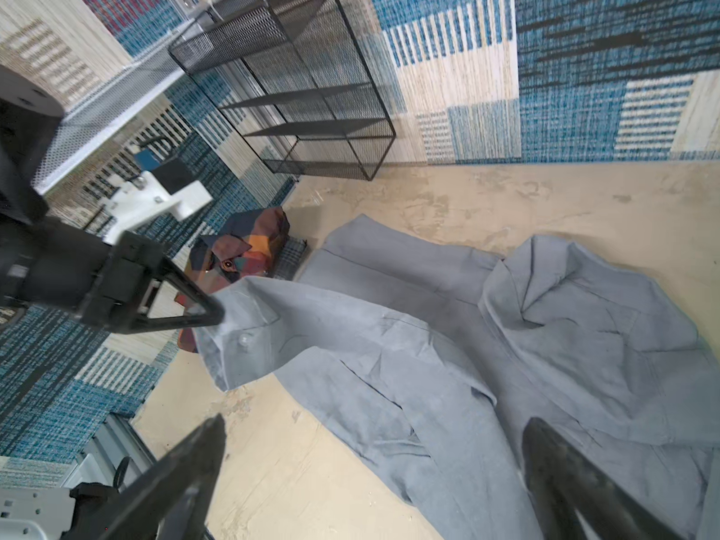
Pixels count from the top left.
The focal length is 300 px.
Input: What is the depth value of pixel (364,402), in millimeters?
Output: That's 433 mm.
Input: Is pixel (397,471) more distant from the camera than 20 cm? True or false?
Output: true
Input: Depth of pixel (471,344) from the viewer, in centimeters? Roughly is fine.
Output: That's 41 cm.
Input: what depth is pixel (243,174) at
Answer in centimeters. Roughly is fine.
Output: Depth: 84 cm.
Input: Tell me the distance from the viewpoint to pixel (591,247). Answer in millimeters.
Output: Looks like 411 mm.
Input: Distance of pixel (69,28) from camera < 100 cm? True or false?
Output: true
